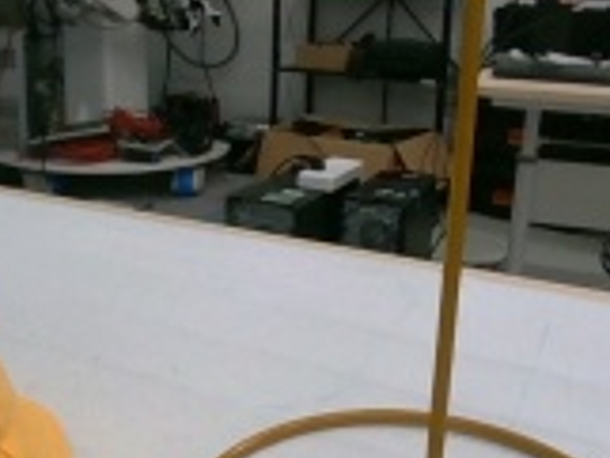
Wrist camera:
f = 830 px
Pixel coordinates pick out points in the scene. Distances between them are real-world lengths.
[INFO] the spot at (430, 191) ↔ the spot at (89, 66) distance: 163 cm
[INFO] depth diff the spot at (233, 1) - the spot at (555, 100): 206 cm
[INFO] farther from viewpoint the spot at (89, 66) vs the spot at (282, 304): the spot at (89, 66)
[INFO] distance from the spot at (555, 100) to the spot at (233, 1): 232 cm
